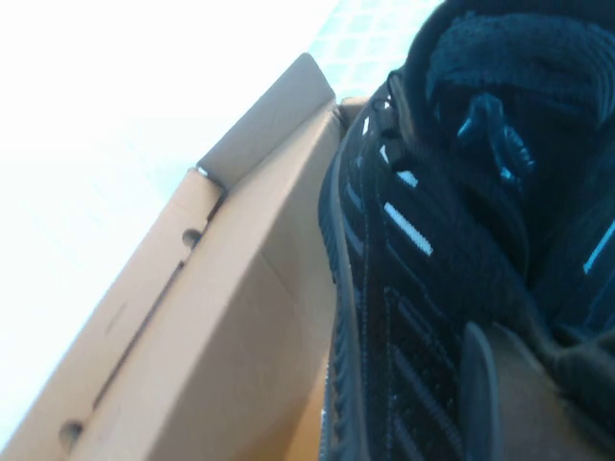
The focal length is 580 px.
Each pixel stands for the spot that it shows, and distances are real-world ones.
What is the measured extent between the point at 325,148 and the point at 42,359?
25.0cm

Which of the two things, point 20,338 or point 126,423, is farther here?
point 20,338

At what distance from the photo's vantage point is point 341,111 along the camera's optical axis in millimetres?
408

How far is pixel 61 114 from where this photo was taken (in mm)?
418

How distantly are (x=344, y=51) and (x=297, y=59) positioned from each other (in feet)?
0.84

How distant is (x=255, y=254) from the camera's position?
0.34m

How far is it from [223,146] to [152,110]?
2.53 inches

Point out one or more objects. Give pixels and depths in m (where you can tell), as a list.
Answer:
- shoe (432, 270)
- box wall (193, 347): 0.321 m

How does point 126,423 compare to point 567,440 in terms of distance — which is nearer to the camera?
point 567,440

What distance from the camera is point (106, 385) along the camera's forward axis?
43.8 centimetres

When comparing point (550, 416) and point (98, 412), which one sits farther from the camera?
point (98, 412)

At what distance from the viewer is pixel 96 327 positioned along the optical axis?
44.3cm

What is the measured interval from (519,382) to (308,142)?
1.070 feet

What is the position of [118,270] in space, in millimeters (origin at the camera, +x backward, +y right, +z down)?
(-463, -147, 26)

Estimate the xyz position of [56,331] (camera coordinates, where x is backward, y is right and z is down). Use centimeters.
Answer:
(-42.3, -17.9, 6.8)

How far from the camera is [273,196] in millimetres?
380

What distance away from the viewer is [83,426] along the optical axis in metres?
0.42

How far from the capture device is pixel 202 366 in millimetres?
307
